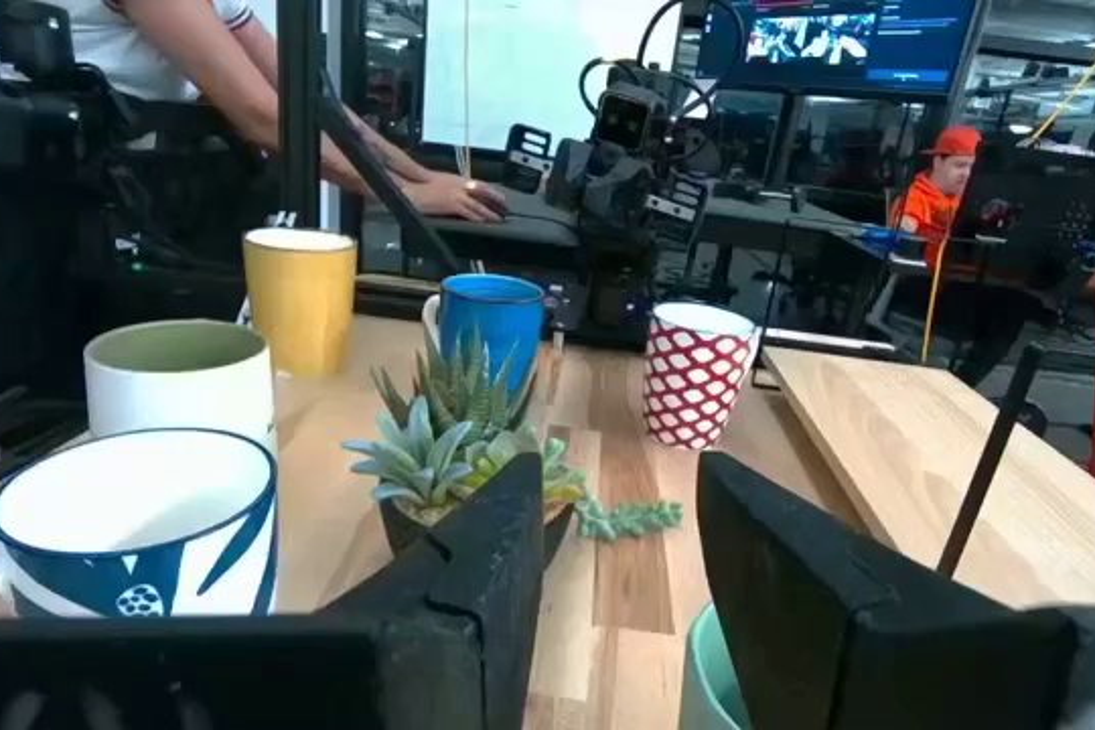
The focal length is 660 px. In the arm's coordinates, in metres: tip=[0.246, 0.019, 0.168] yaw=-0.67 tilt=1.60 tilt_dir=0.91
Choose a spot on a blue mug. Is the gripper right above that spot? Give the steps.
Blue mug: pixel (493, 303)
Going straight down, the gripper lands: below the image
Gap right in the image ≈ -0.059 m
Gap up in the image ≈ 0.403 m
Image right, in the arm's axes = (cos(yaw), sin(yaw)) = (cos(-0.67), sin(-0.67)) = (0.784, -0.621)
Image up, in the arm's axes = (-sin(yaw), cos(yaw)) = (0.621, 0.784)
Move = gap right × image right + gap up × image up = -0.059 × (0.784, -0.621) + 0.403 × (0.621, 0.784) = (0.204, 0.353) m
New position = tip + move = (0.246, 0.019) + (0.204, 0.353) = (0.450, 0.372) m
Length of the move = √(0.204² + 0.353²) = 0.408 m
Lined up (within 0.02 m)? 0.408 ≥ 0.02, so no
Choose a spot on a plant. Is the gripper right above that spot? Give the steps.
Plant: pixel (416, 465)
Going straight down, the gripper lands: below the image
Gap right in the image ≈ -0.067 m
Gap up in the image ≈ 0.173 m
Image right, in the arm's axes = (cos(yaw), sin(yaw)) = (cos(-0.67), sin(-0.67)) = (0.784, -0.621)
Image up, in the arm's axes = (-sin(yaw), cos(yaw)) = (0.621, 0.784)
Move = gap right × image right + gap up × image up = -0.067 × (0.784, -0.621) + 0.173 × (0.621, 0.784) = (0.055, 0.177) m
New position = tip + move = (0.246, 0.019) + (0.055, 0.177) = (0.301, 0.196) m
Length of the move = √(0.055² + 0.177²) = 0.185 m
Lined up (within 0.02 m)? 0.185 ≥ 0.02, so no
